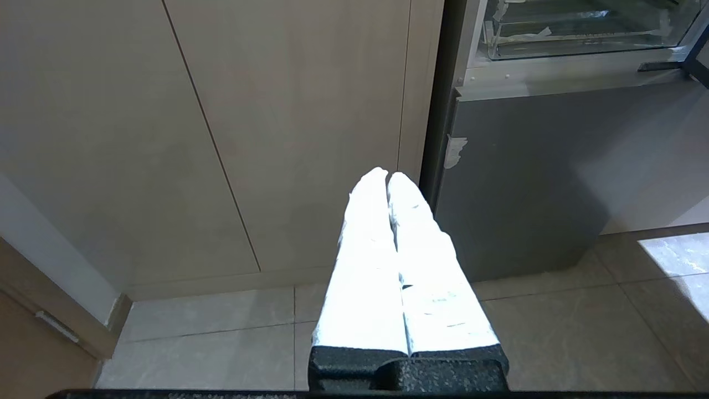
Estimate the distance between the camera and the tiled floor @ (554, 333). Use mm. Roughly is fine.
roughly 1245mm
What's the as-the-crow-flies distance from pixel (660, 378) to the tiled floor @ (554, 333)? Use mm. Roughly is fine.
roughly 309mm
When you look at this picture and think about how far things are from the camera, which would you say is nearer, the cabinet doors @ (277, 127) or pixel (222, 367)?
the cabinet doors @ (277, 127)
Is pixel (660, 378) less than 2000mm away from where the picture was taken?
yes
